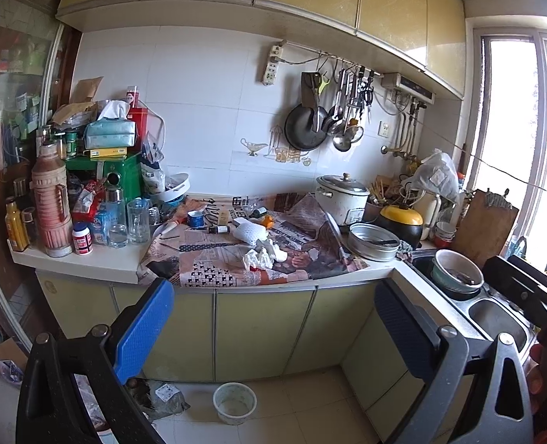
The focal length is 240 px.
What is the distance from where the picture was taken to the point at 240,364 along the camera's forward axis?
34.20 inches

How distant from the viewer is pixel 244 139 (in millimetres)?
1012

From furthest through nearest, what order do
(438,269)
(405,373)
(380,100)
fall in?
(380,100) → (438,269) → (405,373)

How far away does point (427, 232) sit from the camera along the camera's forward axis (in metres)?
1.043

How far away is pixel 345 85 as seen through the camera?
937mm

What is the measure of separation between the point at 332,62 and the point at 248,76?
403 mm

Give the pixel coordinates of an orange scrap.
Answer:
[268, 221]

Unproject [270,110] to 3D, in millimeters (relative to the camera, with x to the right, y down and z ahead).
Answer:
(-12, -492, 984)

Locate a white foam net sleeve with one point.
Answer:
(250, 230)

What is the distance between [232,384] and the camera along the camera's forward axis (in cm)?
81.8

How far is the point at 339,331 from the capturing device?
3.035 ft

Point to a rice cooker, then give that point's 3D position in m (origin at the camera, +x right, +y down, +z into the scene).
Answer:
[342, 199], at (0.275, -0.089, 0.936)

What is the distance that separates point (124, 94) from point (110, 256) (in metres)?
0.691

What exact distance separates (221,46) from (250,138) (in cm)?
44.8

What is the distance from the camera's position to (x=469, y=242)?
87.9 cm

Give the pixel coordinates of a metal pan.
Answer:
(375, 240)

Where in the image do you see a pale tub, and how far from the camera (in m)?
(234, 397), 0.845 m

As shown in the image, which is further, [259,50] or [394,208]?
[394,208]

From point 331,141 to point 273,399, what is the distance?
4.255ft

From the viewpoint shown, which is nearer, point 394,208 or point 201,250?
point 201,250

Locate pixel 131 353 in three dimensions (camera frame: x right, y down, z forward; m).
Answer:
(-0.054, 0.052, 0.070)

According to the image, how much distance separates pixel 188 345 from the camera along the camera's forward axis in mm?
746
